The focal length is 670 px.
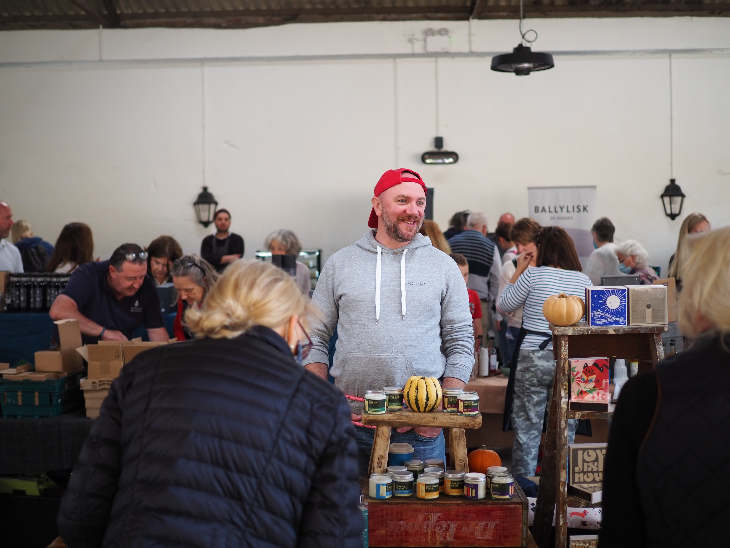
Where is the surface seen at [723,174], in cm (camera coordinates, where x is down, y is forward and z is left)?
(-121, 814, -437)

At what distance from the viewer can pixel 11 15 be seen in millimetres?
8203

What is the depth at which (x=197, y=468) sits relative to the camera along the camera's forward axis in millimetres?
1249

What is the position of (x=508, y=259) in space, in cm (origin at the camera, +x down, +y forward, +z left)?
(-12, 556, -120)

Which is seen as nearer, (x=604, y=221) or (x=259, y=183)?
(x=604, y=221)

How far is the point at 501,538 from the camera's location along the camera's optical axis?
2131 millimetres

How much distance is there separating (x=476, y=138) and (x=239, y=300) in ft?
23.6

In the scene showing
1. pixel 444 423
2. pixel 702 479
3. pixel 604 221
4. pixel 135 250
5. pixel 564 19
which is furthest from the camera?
pixel 564 19

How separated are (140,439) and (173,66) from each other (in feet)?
25.4

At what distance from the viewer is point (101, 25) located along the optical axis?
26.9ft

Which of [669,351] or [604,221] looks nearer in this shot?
[669,351]

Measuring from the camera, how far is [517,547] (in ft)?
7.02

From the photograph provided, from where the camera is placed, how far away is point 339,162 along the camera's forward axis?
8234 millimetres

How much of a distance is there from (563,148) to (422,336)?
6409 millimetres

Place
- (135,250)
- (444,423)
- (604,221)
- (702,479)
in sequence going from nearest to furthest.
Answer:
(702,479) < (444,423) < (135,250) < (604,221)

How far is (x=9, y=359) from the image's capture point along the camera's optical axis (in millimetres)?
4293

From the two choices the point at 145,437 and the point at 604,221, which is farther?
the point at 604,221

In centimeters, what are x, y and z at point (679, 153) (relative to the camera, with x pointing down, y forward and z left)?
(-147, 812, -383)

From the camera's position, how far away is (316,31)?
321 inches

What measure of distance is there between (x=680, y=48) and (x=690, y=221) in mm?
4326

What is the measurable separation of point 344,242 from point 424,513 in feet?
20.9

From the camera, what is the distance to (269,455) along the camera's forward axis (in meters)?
1.27

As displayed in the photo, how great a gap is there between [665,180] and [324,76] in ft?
14.3
